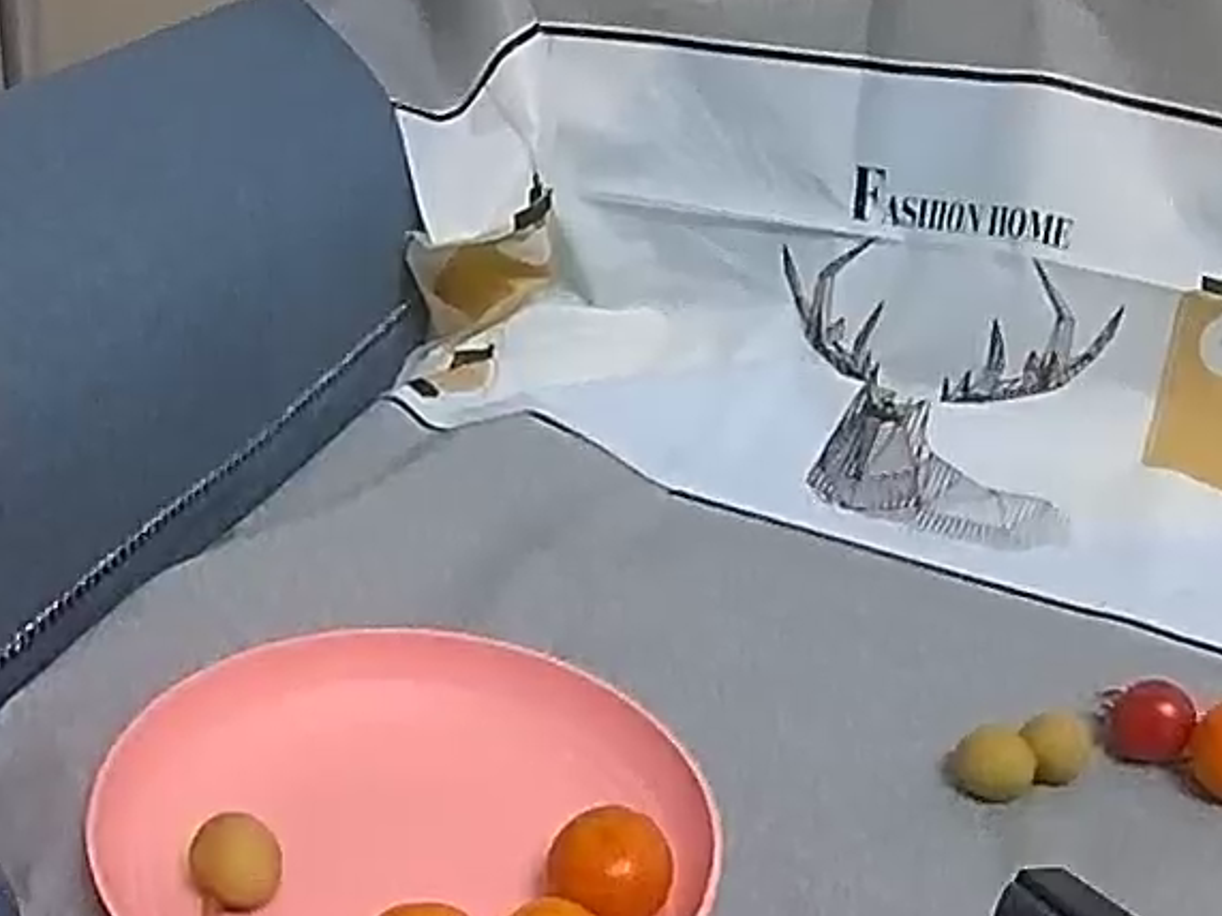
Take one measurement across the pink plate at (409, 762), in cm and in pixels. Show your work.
Actual span ~ 19.5 cm
Edges: (88, 850), (718, 850)
Span in the image = 718 - 88 = 630 px
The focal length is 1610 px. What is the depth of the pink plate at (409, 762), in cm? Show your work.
Depth = focal length * actual span / span in the image = 1610 * 19.5 / 630 = 49.8 cm
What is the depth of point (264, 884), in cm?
47.2
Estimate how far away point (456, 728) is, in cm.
55.3
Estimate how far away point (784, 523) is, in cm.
70.6
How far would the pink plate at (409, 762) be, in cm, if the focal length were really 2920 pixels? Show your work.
Depth = focal length * actual span / span in the image = 2920 * 19.5 / 630 = 90.4 cm
